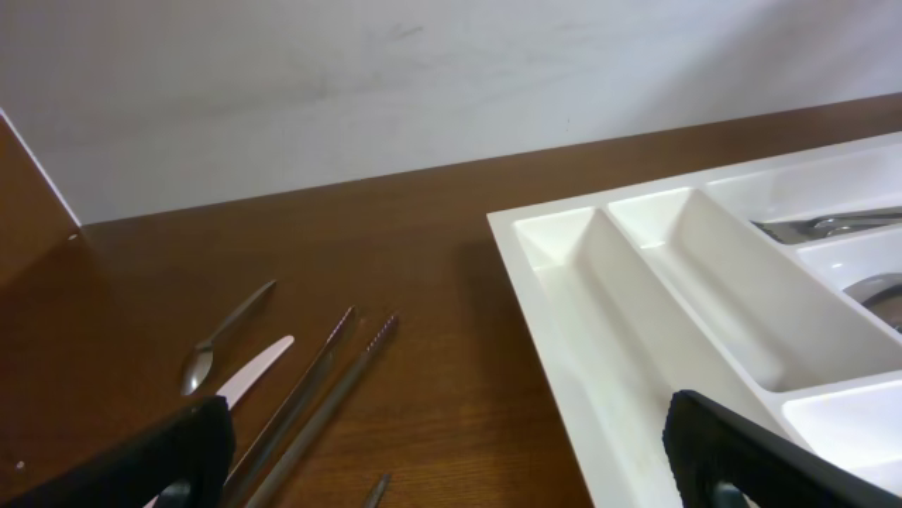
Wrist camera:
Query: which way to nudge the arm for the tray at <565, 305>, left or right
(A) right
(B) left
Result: A
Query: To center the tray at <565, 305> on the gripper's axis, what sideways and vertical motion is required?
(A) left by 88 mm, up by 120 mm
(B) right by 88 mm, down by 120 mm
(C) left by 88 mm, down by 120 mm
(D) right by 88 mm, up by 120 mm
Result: B
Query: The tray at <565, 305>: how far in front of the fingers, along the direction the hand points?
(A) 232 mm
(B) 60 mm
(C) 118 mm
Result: A
